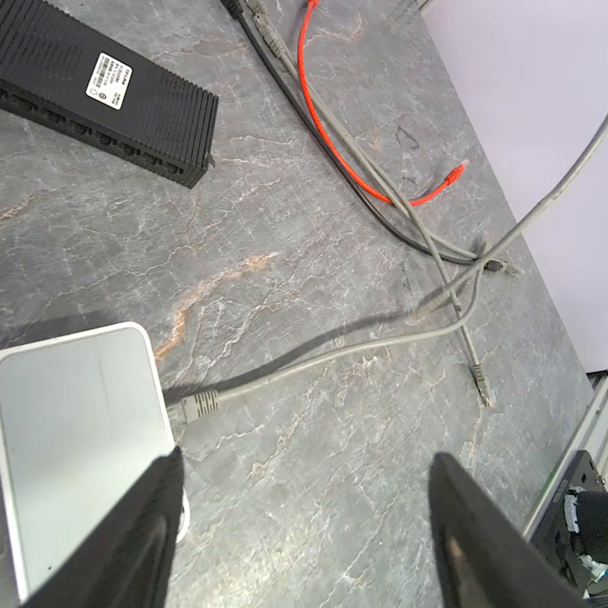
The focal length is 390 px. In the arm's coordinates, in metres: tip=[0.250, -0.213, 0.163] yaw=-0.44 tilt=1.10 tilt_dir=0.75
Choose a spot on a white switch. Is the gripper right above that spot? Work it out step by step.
White switch: at (79, 425)
Going straight down, the gripper lands at: (124, 487)
Gap right in the image ≈ -0.030 m
Gap up in the image ≈ 0.024 m
Image right, in the arm's axes = (cos(yaw), sin(yaw)) = (cos(-0.44), sin(-0.44)) = (0.905, -0.426)
Image up, in the arm's axes = (-sin(yaw), cos(yaw)) = (0.426, 0.905)
Move = gap right × image right + gap up × image up = -0.030 × (0.905, -0.426) + 0.024 × (0.426, 0.905) = (-0.017, 0.035) m
Target = tip + move = (0.250, -0.213) + (-0.017, 0.035) = (0.233, -0.178) m
Distance to move = √((-0.017)² + 0.035²) = 0.039 m
Lined up (within 0.02 m)? 0.039 ≥ 0.02, so no
